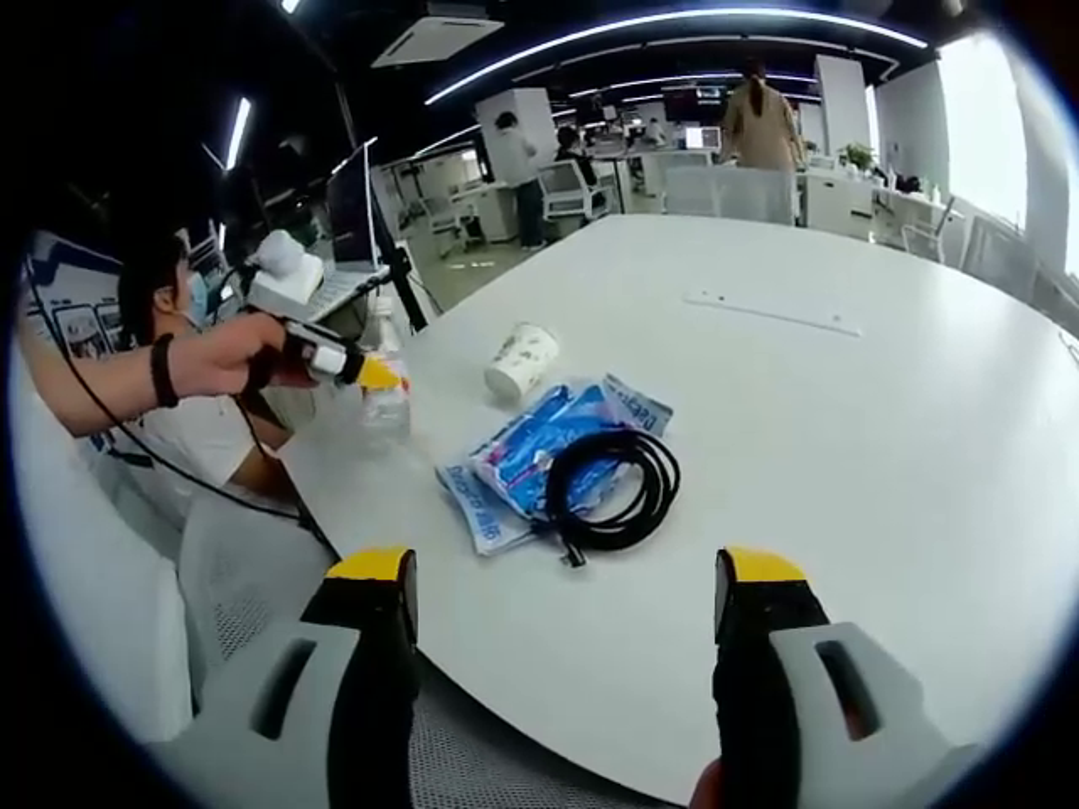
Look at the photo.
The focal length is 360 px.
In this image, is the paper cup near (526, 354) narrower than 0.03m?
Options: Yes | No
No
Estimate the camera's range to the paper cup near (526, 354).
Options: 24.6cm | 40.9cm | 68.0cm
40.9cm
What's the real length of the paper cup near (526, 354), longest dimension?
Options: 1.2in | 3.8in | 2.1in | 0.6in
3.8in
